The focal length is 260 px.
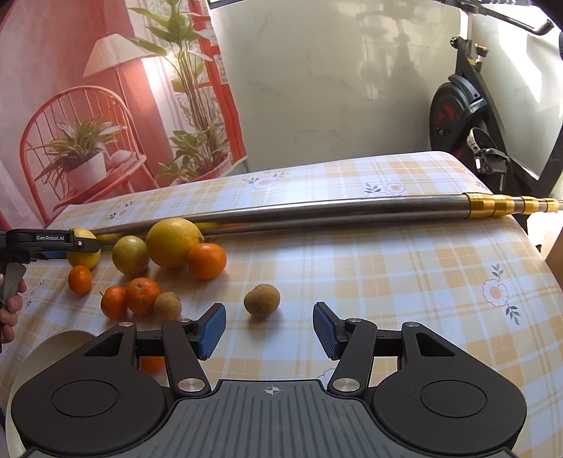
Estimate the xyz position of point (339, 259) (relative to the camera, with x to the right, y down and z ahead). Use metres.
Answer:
(0.064, 0.012, 0.242)

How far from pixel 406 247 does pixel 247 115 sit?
1168mm

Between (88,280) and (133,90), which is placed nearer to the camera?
(88,280)

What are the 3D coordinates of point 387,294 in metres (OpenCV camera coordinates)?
(0.097, 0.039, 0.201)

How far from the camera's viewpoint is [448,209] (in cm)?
23.4

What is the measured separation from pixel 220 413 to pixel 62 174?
0.855 metres

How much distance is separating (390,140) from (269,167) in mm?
676

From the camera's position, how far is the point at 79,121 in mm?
569

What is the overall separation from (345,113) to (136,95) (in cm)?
95.3

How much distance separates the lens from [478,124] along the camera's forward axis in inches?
24.46

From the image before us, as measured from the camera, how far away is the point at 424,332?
7.6cm

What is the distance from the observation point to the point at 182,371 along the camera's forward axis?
63 millimetres

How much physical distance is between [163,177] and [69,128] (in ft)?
1.360

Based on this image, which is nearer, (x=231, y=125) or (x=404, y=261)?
(x=404, y=261)

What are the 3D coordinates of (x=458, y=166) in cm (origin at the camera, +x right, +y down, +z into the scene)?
(30.1, -13.0, 33.0)

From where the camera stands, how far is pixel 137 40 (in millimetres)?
594

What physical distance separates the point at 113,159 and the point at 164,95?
0.299m

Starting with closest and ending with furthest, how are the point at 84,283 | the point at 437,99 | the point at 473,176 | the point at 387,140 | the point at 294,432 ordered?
the point at 294,432 < the point at 84,283 < the point at 473,176 < the point at 437,99 < the point at 387,140

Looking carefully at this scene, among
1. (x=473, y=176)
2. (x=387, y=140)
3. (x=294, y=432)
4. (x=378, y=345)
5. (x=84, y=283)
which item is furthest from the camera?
(x=387, y=140)

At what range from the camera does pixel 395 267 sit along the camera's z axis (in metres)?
0.220

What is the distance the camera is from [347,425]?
0.144 ft

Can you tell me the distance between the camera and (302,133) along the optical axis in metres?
1.244

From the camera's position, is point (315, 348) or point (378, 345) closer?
point (378, 345)
